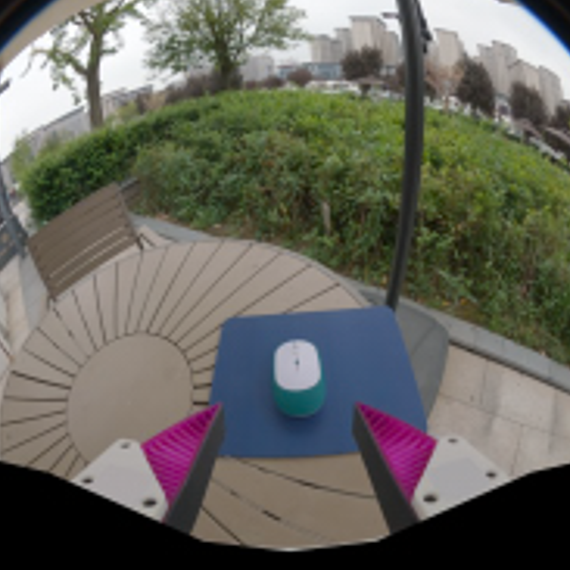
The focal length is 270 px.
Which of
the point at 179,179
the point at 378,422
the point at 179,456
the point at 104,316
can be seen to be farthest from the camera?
the point at 179,179

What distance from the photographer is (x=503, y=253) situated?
1.141 m

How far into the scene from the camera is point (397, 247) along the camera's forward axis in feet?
2.606

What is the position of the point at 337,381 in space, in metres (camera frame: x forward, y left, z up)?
(0.311, -0.064, -0.116)

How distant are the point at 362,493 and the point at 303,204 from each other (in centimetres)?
169.3

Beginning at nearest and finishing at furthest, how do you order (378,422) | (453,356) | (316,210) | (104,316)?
(378,422), (104,316), (453,356), (316,210)

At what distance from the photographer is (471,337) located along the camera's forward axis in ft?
3.828

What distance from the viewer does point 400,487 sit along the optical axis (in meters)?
0.067

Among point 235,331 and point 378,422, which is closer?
point 378,422

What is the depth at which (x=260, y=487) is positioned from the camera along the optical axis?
22.4 centimetres

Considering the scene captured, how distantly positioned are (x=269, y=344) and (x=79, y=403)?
0.323 metres

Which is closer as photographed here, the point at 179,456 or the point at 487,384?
the point at 179,456

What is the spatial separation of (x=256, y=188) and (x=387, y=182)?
3.066 feet

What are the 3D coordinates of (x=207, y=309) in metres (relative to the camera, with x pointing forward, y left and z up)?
(0.430, 0.127, -0.039)

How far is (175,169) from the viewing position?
2097 millimetres

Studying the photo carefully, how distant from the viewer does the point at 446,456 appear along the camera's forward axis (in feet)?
0.248

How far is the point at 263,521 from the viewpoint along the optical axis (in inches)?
7.61

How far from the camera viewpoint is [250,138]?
1.806 meters

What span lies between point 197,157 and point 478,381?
104.45 inches

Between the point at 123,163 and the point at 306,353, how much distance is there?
11.523 ft

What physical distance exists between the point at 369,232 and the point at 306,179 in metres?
0.556

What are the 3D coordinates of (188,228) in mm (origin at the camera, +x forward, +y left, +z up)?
(2221, 830, 492)

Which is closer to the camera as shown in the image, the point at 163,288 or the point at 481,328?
the point at 163,288
